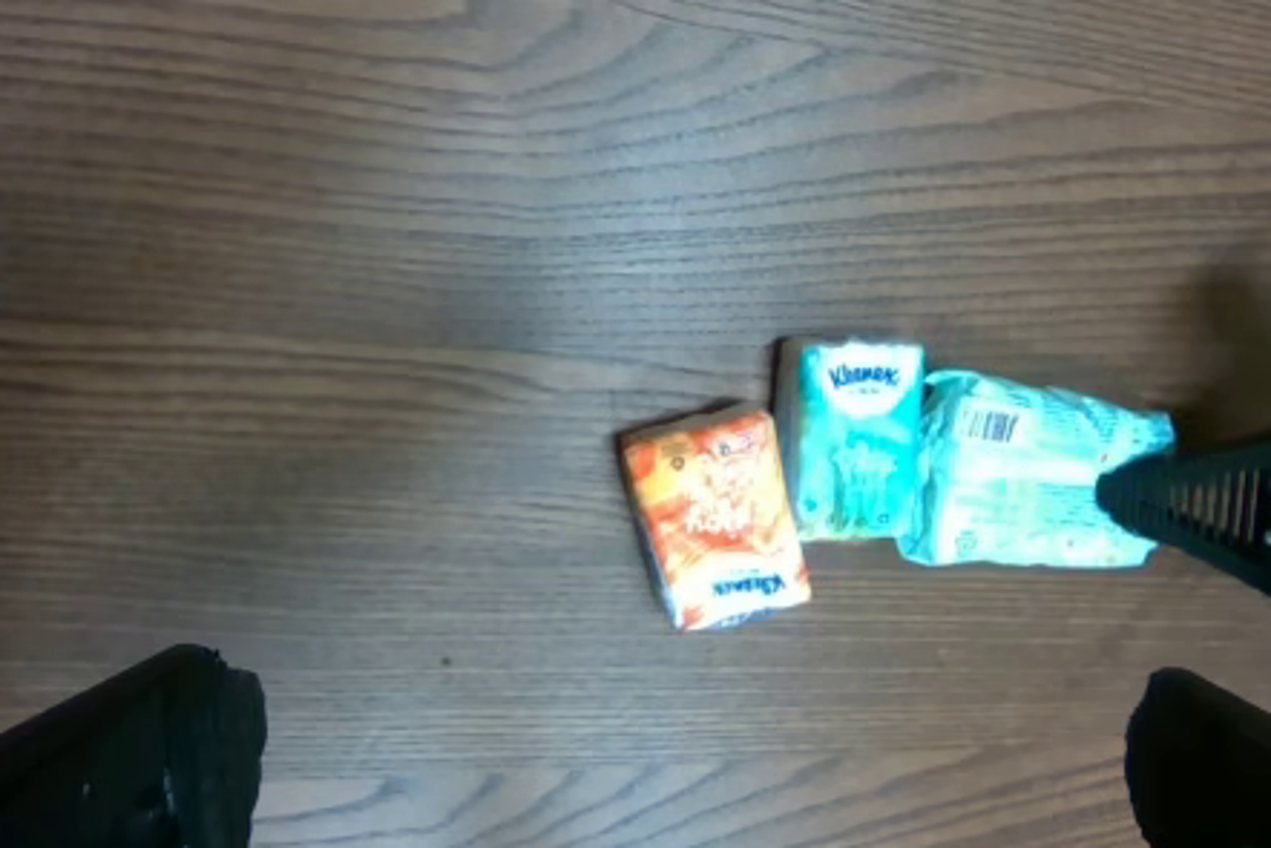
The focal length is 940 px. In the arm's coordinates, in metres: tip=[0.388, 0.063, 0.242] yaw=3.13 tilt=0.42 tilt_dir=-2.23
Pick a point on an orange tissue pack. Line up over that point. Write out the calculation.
Orange tissue pack: at (705, 484)
Spot straight below the gripper: (507, 384)
Error right in the image ≈ 0.065 m
Error up in the image ≈ -0.033 m
Image right, in the arm's axes = (cos(yaw), sin(yaw)) = (cos(3.13), sin(3.13)) = (-1.000, 0.012)
Image up, in the arm's axes = (-sin(yaw), cos(yaw)) = (-0.012, -1.000)
Move = error right × image right + error up × image up = 0.065 × (-1.000, 0.012) + (-0.033) × (-0.012, -1.000) = (-0.065, 0.034) m
Target = tip + move = (0.388, 0.063) + (-0.065, 0.034) = (0.323, 0.097) m
Distance to move = √((-0.065)² + 0.034²) = 0.073 m
Already lined up (within 0.02 m)? 0.073 ≥ 0.02, so no
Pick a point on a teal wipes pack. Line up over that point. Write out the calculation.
Teal wipes pack: at (846, 406)
Spot straight below the gripper: (507, 384)
Error right in the image ≈ 0.118 m
Error up in the image ≈ -0.008 m
Image right, in the arm's axes = (cos(yaw), sin(yaw)) = (cos(3.13), sin(3.13)) = (-1.000, 0.012)
Image up, in the arm's axes = (-sin(yaw), cos(yaw)) = (-0.012, -1.000)
Move = error right × image right + error up × image up = 0.118 × (-1.000, 0.012) + (-0.008) × (-0.012, -1.000) = (-0.118, 0.009) m
Target = tip + move = (0.388, 0.063) + (-0.118, 0.009) = (0.270, 0.072) m
Distance to move = √((-0.118)² + 0.009²) = 0.118 m
Already lined up (within 0.02 m)? 0.118 ≥ 0.02, so no
